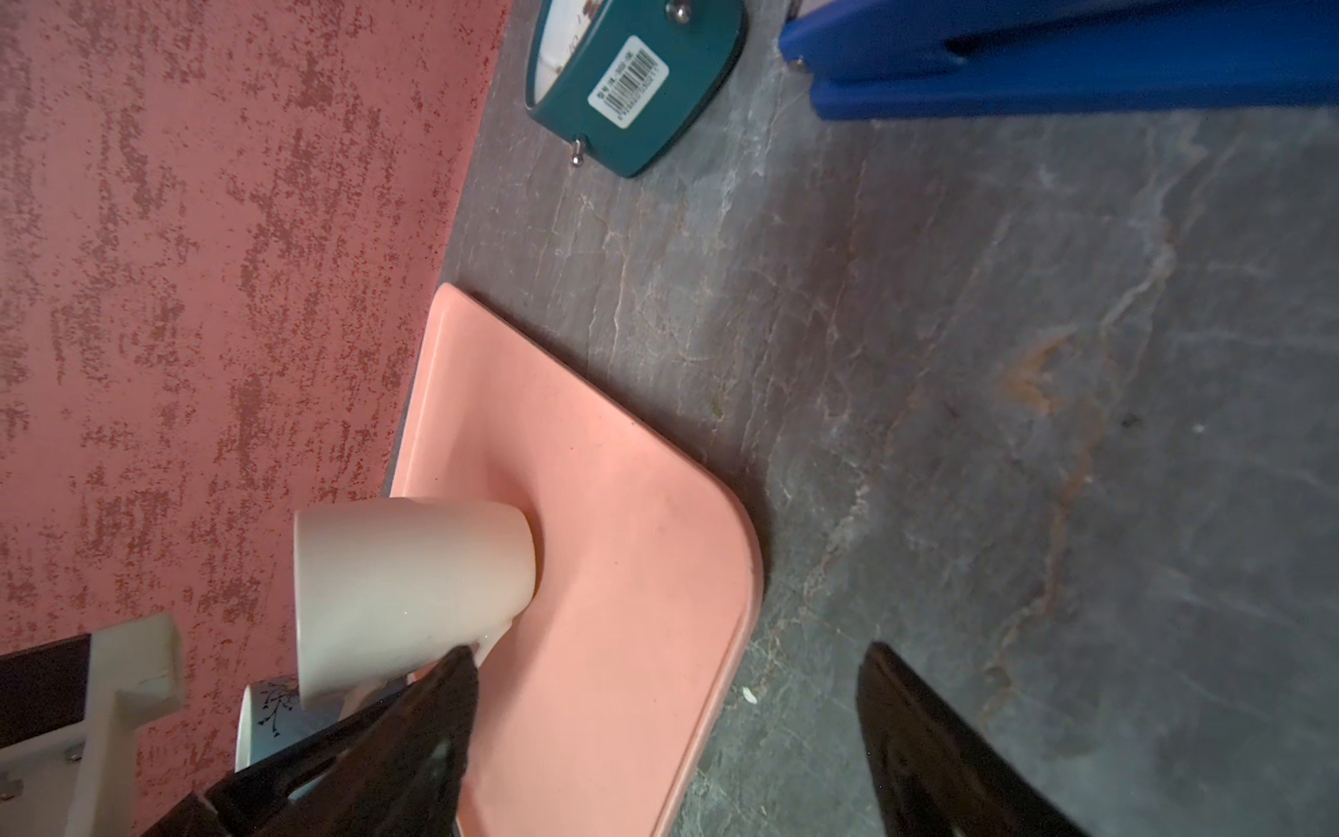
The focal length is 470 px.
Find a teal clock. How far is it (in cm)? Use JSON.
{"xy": [630, 62], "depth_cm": 17.9}
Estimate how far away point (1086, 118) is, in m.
0.113
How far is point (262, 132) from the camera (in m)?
0.362
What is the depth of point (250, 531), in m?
0.509
